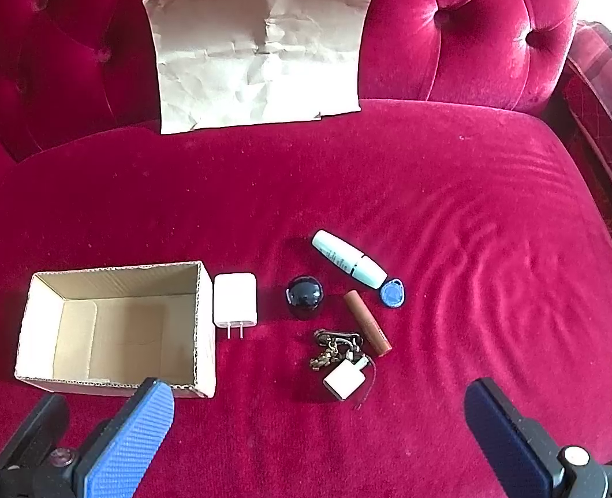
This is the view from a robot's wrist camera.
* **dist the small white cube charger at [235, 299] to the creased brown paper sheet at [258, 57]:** 36.3cm.
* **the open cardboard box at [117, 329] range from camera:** 35.2cm.
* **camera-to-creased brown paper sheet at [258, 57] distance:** 48.1cm.
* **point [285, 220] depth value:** 42.4cm.
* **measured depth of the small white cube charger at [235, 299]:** 35.4cm.
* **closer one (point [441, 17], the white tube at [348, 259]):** The white tube at [348, 259].
